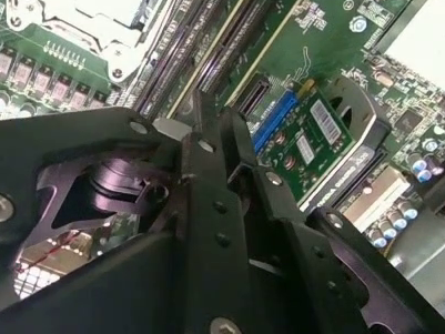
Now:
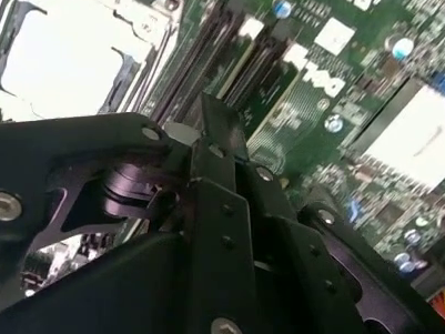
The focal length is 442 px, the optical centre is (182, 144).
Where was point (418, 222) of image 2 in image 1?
[436, 130]
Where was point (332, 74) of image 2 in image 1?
out of view
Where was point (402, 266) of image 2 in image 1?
[419, 175]
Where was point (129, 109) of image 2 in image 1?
[165, 6]
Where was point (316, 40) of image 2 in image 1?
out of view
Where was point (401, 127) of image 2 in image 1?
[422, 23]
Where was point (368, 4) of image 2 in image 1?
out of view
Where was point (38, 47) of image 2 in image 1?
out of view
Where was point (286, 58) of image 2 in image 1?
out of view
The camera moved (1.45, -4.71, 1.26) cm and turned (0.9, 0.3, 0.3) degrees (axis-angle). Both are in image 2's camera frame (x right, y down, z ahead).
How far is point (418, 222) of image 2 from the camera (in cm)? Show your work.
Match in image 1: (436, 130)
Lens distortion: small
With the camera's turn undone = (436, 130) rotated by (-0.9, -0.3, -0.3) degrees = (433, 136)
Disparity in y = 136 − 222 = -86 px
Pixels from centre = 136 − 144 = -8 px
Depth = (focal length × move down − pixels from centre × move ahead) / disparity = (442 × (-4.71) − (-8) × 1.26) / (-86) = (-2081.82 − (-10.08)) / (-86) = -2071.74 / (-86) = 24.1 cm
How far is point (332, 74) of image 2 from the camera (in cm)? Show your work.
Match in image 1: out of view, so can't triangulate
Depth ≈ 19.5 cm
